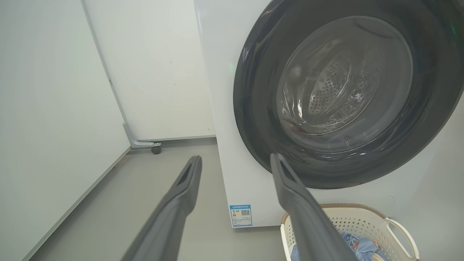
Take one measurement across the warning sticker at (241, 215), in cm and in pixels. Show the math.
True span ≈ 6.6 cm
Endpoints: (231, 216), (251, 215)
Span in pixels = √((251 − 231)² + (216 − 215)²) = 20 px
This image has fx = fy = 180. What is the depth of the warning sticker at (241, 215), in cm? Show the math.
Distance from the camera = focal length × true span ÷ span in pixels = 180 × 6.6 ÷ 20 = 59.4 cm
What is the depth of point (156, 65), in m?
0.931
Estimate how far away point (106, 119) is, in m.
0.946
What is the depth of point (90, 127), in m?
0.842
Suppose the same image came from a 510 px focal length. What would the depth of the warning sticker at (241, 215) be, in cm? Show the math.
Distance from the camera = focal length × true span ÷ span in pixels = 510 × 6.6 ÷ 20 = 168.3 cm
